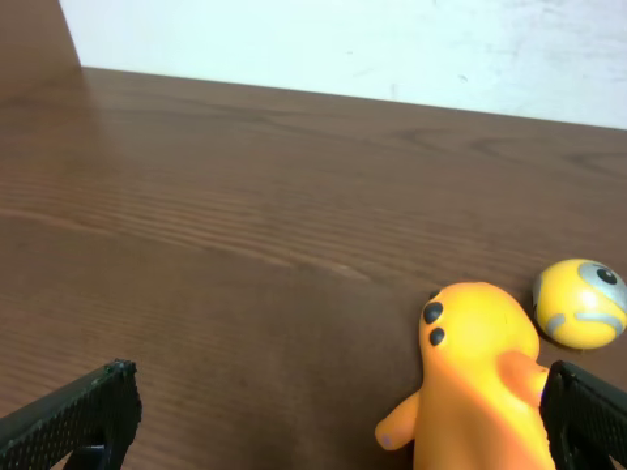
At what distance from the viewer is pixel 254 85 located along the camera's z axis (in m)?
0.63

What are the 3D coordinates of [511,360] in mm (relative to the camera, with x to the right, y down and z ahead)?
(93, 59, 193)

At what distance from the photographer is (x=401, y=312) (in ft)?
0.99

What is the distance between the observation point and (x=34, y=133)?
1.690 ft

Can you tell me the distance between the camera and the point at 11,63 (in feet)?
1.93

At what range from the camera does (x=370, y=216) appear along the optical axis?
1.274 ft

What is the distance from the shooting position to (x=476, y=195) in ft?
1.36

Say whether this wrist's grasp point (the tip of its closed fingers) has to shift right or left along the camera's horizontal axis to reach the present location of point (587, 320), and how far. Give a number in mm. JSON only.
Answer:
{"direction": "right", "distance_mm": 160}

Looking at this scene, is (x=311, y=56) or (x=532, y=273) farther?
(x=311, y=56)

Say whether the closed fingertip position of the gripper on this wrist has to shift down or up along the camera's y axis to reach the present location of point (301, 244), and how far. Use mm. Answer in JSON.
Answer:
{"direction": "up", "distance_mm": 26}

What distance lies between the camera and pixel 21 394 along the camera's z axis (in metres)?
0.26

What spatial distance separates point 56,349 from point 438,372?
0.24 metres

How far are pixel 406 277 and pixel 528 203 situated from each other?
0.557 ft

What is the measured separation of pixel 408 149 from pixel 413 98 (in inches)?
5.38

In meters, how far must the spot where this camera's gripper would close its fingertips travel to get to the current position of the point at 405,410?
0.15

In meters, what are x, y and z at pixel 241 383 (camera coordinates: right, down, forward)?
(-0.044, 0.091, 0.261)

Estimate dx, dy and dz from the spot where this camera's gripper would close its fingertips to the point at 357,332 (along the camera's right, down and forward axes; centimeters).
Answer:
(2.6, 3.3, 19.4)

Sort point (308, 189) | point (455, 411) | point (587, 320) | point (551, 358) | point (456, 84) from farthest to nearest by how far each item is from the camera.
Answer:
point (456, 84), point (308, 189), point (551, 358), point (587, 320), point (455, 411)

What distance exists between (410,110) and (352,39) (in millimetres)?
121

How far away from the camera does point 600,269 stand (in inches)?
9.95

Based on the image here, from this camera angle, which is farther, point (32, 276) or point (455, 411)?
point (32, 276)

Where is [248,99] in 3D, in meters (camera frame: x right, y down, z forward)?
(-0.088, -0.186, 0.590)

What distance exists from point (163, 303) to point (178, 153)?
0.22 m

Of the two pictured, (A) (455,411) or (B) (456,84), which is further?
(B) (456,84)

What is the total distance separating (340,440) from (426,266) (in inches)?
6.15

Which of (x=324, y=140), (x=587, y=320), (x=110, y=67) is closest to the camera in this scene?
(x=587, y=320)

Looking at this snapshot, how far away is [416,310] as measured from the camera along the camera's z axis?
11.93 inches
